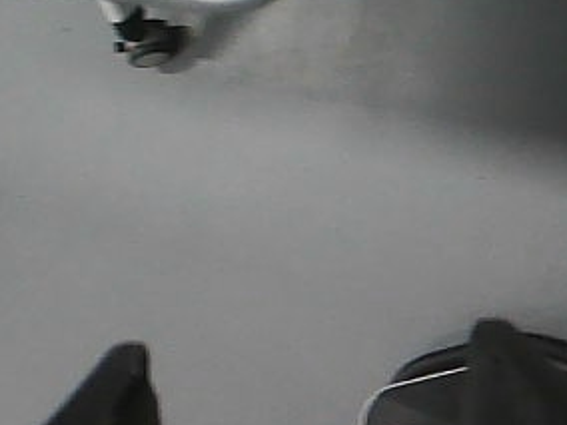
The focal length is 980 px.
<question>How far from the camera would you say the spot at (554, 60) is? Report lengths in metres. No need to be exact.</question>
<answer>1.0</answer>
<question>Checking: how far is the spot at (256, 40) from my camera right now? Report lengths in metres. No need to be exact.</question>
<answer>1.2</answer>
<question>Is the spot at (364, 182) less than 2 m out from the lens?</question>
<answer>yes</answer>
